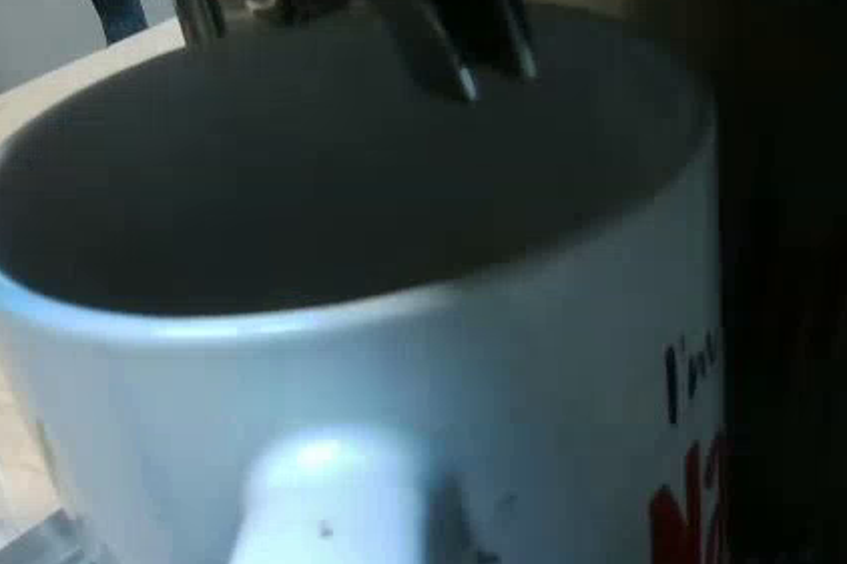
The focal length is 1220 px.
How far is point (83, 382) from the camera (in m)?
0.108
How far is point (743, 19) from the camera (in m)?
0.147
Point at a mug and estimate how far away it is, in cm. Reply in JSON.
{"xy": [358, 344], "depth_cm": 10.3}
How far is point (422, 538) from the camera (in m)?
0.102
